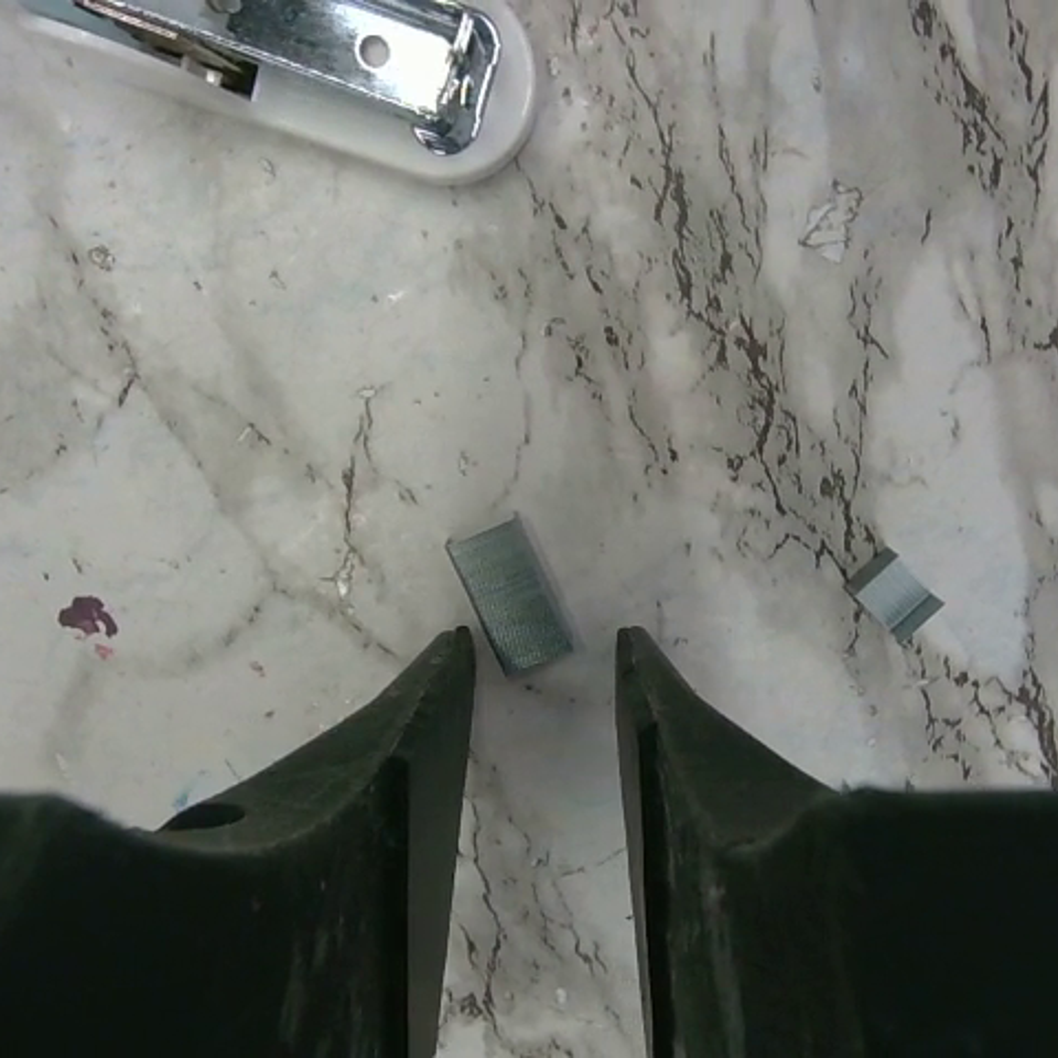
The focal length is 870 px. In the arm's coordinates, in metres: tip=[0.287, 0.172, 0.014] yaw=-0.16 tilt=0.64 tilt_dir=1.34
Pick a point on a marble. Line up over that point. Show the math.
Marble: at (827, 281)
Going straight down, the gripper lands at: (548, 643)
Offset right in the picture ≈ 0.047 m
Offset up in the picture ≈ 0.060 m
Picture right, in the arm's axes = (cos(yaw), sin(yaw)) = (cos(-0.16), sin(-0.16)) = (0.987, -0.159)
Picture up, in the arm's axes = (-sin(yaw), cos(yaw)) = (0.159, 0.987)
Move = offset right × picture right + offset up × picture up = 0.047 × (0.987, -0.159) + 0.060 × (0.159, 0.987) = (0.056, 0.052) m
New position = tip + move = (0.287, 0.172) + (0.056, 0.052) = (0.343, 0.224) m
Length of the move = √(0.056² + 0.052²) = 0.076 m
Lined up before the move (within 0.02 m)? 0.076 ≥ 0.02, so no
